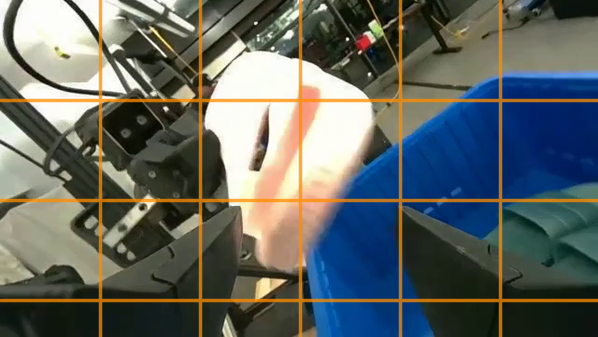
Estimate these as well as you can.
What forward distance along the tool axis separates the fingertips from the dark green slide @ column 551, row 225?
24.9 centimeters
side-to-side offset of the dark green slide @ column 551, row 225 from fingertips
32.4 centimeters right
